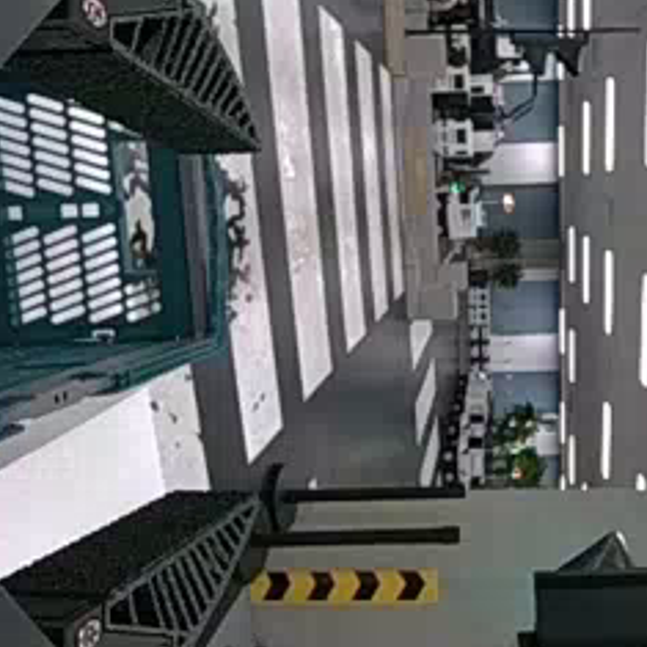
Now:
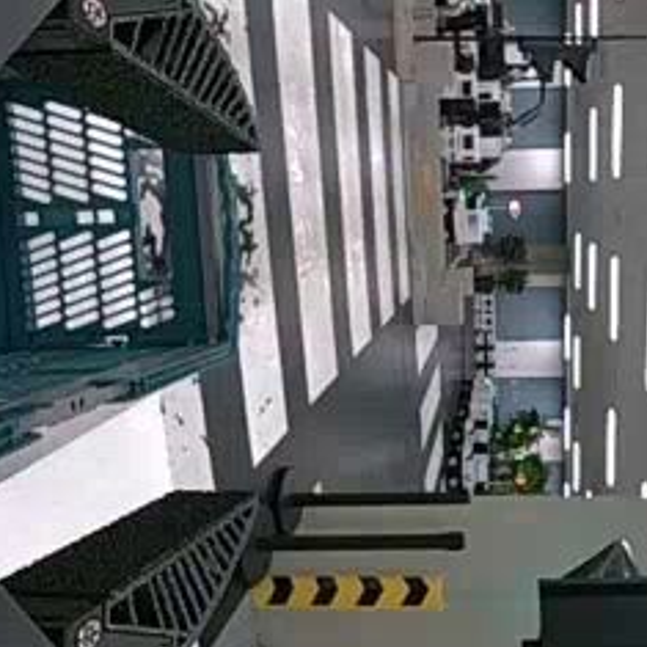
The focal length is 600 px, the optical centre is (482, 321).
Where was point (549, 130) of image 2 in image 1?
[542, 124]
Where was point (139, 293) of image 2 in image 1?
[124, 286]
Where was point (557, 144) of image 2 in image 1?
[550, 137]
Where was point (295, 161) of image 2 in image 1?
[287, 156]
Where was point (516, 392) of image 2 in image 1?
[511, 386]
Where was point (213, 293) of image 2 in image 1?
[199, 286]
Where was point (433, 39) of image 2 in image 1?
[425, 33]
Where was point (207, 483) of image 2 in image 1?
[202, 480]
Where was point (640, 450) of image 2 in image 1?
[635, 442]
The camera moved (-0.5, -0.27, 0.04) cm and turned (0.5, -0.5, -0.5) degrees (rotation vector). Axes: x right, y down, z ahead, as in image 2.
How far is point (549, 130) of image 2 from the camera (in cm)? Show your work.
In image 1: (542, 124)
Lens distortion: small
Without the rotation = (542, 124) rotated by (-0.5, 0.5, 0.5) degrees = (549, 130)
Disparity in x = 549 - 549 = 0 px, too small to triangulate
Depth ≈ 1185.4 cm
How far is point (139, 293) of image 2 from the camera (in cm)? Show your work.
In image 1: (124, 286)
Lens distortion: small
Without the rotation = (124, 286) rotated by (-0.5, 0.5, 0.5) degrees = (132, 288)
Disparity in x = 132 - 139 = -7 px, too small to triangulate
Depth ≈ 40.8 cm
